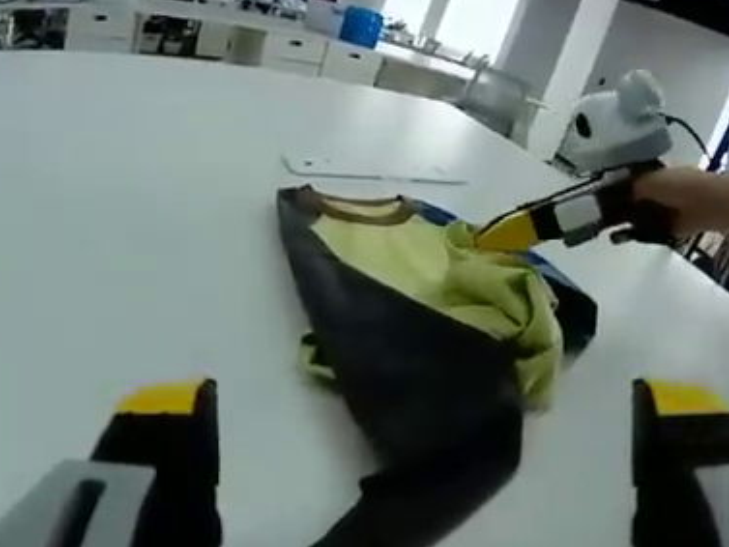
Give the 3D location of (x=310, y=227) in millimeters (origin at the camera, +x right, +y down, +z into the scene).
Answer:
(-51, -42, 378)

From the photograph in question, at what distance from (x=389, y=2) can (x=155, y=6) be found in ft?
17.310

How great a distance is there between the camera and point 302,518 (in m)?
0.175

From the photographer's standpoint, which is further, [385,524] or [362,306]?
[362,306]

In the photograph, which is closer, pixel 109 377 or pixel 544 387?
pixel 109 377

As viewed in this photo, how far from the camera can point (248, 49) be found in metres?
2.239

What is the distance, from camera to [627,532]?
186 millimetres

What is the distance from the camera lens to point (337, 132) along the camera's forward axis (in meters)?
0.661

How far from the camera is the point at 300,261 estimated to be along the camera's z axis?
12.51 inches

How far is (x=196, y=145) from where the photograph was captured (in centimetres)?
47.1

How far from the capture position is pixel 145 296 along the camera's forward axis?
0.853 ft

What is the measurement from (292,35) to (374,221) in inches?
84.93

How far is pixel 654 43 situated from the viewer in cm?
351.6

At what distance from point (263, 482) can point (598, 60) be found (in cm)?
584.3

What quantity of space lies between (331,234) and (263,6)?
20.052ft

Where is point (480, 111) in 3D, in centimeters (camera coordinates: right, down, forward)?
(86.3, -121.8, 280.3)

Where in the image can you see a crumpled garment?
[434, 331]

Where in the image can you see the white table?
(18, 242)

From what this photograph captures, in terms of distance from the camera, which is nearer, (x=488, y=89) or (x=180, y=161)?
(x=180, y=161)
